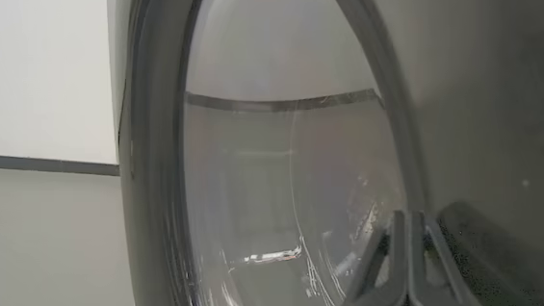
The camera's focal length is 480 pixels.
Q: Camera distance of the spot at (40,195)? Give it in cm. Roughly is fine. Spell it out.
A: one hundred forty centimetres
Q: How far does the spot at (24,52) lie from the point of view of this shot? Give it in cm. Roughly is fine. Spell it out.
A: one hundred fifty-three centimetres
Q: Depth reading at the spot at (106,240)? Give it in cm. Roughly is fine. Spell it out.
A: one hundred sixteen centimetres
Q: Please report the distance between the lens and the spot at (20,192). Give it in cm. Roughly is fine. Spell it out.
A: one hundred forty-three centimetres
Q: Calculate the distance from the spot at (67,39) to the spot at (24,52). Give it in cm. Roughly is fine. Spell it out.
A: twelve centimetres
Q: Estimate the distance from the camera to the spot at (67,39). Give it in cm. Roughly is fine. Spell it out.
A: one hundred fifty-three centimetres
